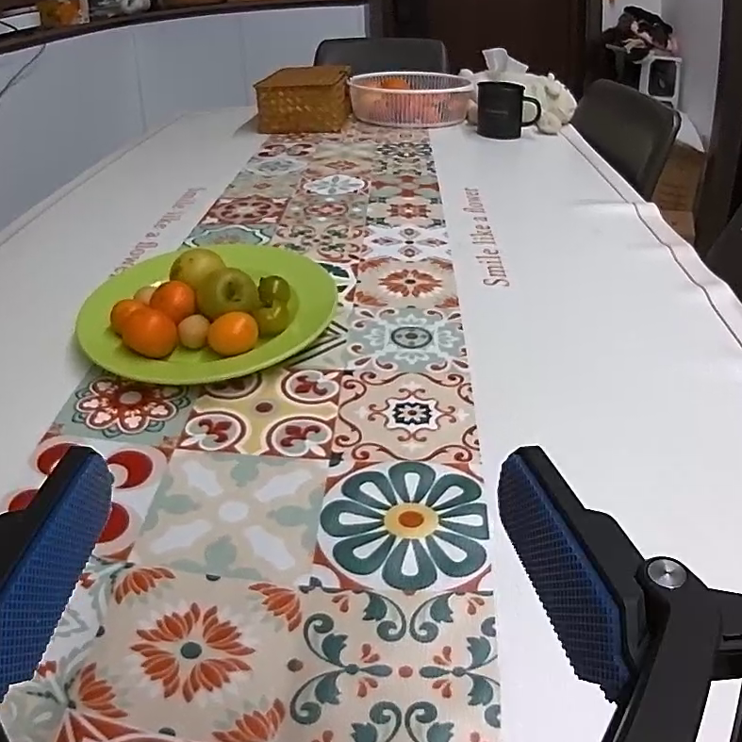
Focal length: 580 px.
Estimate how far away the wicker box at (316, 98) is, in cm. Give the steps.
True size ~ 17.4 cm
Edges: (257, 100), (349, 98)
Size in pixels = sqrt((349 - 257)**2 + (100 - 98)**2) = 92 px
Depth = focal length * true size / size in pixels = 580 * 17.4 / 92 = 109.7 cm
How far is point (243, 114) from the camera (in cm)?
125.8
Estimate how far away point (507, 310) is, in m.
0.48
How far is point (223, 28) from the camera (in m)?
2.00
